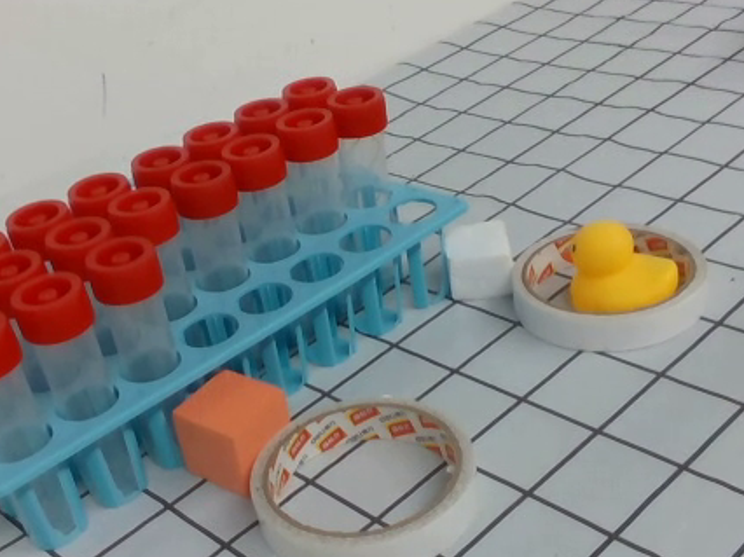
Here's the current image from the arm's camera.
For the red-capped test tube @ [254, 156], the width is 1 in.
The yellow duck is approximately 2 in in width.
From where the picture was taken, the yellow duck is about 20 in away.
